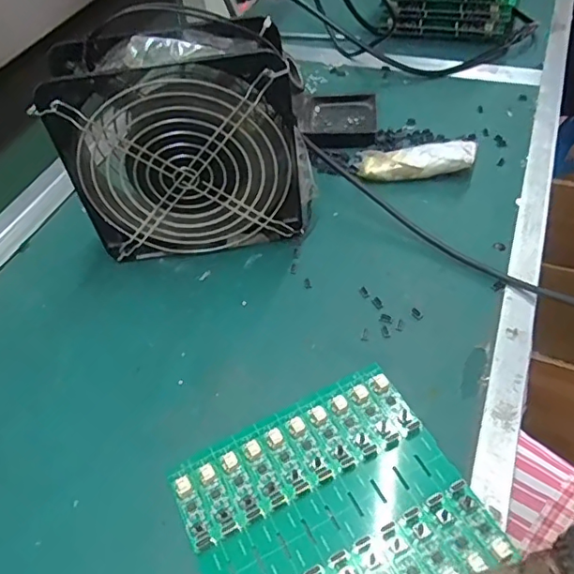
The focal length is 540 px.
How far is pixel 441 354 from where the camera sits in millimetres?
342

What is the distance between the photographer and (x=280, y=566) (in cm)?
26.9

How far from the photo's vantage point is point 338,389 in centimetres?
32.9

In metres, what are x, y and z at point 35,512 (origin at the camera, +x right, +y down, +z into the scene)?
(-0.140, 0.125, 0.301)

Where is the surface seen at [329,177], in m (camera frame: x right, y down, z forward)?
(0.036, -0.093, 0.460)

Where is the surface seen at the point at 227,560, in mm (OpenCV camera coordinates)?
(-30, 138, 274)

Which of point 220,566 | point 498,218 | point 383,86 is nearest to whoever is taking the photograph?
point 220,566

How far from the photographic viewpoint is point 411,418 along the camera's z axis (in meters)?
0.310

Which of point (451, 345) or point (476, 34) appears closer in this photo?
point (451, 345)

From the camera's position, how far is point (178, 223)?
0.393m

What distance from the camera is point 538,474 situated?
0.465 metres

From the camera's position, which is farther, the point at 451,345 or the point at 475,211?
the point at 475,211

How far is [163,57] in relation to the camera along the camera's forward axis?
0.309 meters

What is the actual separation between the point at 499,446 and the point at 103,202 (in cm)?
29.4

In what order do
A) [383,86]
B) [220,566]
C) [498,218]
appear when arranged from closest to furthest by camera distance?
1. [220,566]
2. [498,218]
3. [383,86]

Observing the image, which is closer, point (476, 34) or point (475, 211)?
point (475, 211)

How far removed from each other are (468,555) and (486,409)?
84mm

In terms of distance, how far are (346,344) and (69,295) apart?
207 millimetres

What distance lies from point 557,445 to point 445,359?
483 millimetres

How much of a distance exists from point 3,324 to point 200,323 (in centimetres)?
14.5

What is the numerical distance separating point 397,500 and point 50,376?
0.232m

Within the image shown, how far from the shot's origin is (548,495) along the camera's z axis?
45.0 centimetres

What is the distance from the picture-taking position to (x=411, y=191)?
1.440ft
